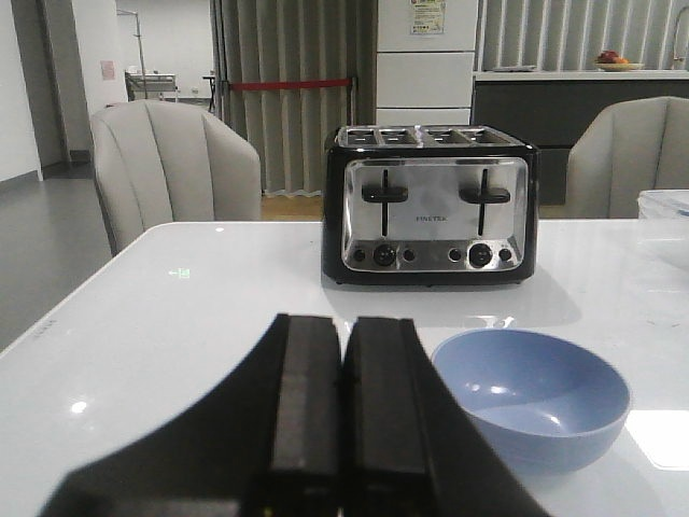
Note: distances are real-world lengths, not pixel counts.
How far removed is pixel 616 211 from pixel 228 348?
4.996 feet

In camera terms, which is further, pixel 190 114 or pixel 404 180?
pixel 190 114

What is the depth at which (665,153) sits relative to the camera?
161.7 cm

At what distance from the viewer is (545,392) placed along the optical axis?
42.1 cm

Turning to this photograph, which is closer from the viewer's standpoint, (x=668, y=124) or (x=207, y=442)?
(x=207, y=442)

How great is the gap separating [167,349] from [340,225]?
23.6 cm

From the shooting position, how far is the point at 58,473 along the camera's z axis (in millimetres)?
362

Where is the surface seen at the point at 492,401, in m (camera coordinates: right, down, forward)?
(0.118, 0.133, 0.425)

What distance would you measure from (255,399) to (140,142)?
5.077 feet

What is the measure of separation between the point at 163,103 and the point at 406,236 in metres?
1.195

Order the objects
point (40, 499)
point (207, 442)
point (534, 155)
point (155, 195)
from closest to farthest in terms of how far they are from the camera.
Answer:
point (207, 442) → point (40, 499) → point (534, 155) → point (155, 195)

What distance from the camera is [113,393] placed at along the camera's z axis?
449 mm

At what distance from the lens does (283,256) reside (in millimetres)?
764

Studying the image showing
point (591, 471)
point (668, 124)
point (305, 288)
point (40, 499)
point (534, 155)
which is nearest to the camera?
point (40, 499)

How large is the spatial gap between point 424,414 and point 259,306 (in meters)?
0.542

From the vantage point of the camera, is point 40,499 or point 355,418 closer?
point 355,418

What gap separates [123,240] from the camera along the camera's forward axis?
141.2 cm

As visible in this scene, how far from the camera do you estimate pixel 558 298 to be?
2.057ft

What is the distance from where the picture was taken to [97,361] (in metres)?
0.500

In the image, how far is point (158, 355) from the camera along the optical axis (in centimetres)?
50.8

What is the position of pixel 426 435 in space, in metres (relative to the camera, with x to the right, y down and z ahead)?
(0.012, 0.029, 0.078)

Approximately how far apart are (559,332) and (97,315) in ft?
1.638

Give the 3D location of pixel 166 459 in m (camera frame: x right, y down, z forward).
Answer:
(-0.022, 0.028, 0.066)
